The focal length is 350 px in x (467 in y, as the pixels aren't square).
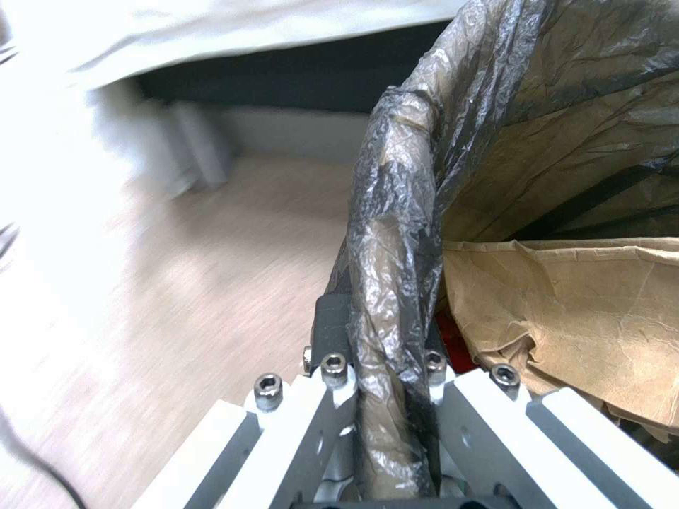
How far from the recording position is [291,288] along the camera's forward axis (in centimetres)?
56.4

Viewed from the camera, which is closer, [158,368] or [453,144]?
[453,144]

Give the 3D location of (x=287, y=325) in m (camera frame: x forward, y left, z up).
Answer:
(0.532, 0.077, -0.078)

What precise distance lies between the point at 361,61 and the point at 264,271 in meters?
0.297

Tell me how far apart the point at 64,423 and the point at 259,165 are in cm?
45.6

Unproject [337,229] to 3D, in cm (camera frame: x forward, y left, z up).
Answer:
(61.6, 0.1, 3.8)

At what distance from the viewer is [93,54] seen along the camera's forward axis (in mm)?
408

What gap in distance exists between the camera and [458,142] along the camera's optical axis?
6.56 inches

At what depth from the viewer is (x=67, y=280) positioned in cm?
62.1

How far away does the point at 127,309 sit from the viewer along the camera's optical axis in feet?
1.893

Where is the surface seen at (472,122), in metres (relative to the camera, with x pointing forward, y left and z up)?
(0.168, -0.066, 0.050)

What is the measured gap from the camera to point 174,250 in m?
0.629

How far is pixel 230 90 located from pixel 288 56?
112 mm

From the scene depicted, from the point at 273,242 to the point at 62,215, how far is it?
1.527ft

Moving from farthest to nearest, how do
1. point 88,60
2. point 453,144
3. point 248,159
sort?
point 248,159
point 88,60
point 453,144

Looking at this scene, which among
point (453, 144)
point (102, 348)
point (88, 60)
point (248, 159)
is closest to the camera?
point (453, 144)

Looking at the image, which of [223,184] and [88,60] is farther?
[223,184]

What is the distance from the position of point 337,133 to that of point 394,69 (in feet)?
0.746

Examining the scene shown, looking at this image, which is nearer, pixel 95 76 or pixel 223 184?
pixel 95 76

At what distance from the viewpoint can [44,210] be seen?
0.720 m

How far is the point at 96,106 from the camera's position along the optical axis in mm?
486

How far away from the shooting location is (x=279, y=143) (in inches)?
27.38

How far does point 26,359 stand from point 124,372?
178 millimetres
